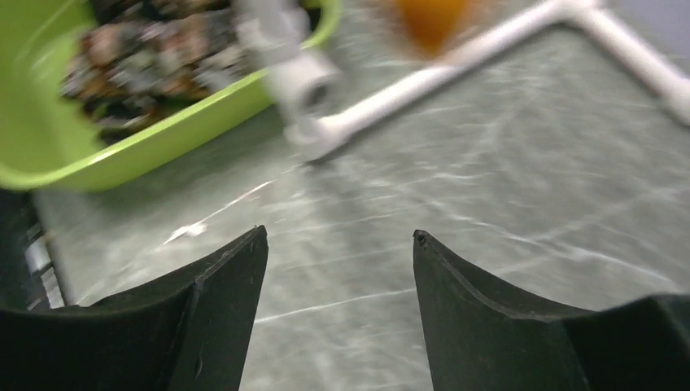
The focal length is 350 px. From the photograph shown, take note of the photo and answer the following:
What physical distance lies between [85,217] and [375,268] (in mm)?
301

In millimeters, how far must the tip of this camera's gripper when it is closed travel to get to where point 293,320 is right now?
202

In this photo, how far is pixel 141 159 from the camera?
332mm

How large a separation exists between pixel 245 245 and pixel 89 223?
1.083 ft

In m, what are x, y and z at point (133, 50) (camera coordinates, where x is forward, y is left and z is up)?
(0.338, 0.210, 0.138)

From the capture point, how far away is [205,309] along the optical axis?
88 millimetres

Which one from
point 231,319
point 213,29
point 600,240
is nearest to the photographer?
point 231,319

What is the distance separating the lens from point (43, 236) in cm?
35.3

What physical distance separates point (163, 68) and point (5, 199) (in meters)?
0.221

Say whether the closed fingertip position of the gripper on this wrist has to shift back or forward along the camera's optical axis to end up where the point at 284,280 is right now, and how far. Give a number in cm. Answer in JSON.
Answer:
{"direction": "forward", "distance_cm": 18.4}

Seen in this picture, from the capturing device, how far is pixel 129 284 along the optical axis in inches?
13.17

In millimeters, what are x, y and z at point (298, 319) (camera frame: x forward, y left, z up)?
(321, 49, -114)

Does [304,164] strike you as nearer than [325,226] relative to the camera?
No

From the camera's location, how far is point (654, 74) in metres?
0.383

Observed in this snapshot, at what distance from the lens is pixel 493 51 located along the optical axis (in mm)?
417

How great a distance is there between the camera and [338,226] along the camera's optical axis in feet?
1.153

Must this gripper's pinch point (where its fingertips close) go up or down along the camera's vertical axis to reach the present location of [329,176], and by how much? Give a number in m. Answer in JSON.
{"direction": "up", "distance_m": 0.037}

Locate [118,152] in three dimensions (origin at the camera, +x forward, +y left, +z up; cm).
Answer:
(29.7, 19.8, 3.5)

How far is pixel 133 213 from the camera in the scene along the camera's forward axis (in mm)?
360

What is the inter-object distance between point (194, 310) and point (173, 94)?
332mm

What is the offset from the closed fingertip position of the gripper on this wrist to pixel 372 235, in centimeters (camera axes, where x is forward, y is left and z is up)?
(19.8, -2.6, -2.2)

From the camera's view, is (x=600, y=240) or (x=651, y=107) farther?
(x=651, y=107)

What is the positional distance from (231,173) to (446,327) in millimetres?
322

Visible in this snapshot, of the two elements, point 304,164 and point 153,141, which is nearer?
point 153,141

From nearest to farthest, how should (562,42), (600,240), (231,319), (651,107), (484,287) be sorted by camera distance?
(484,287) < (231,319) < (600,240) < (651,107) < (562,42)

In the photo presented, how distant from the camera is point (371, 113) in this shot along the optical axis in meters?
0.368

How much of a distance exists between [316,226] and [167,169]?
175 millimetres
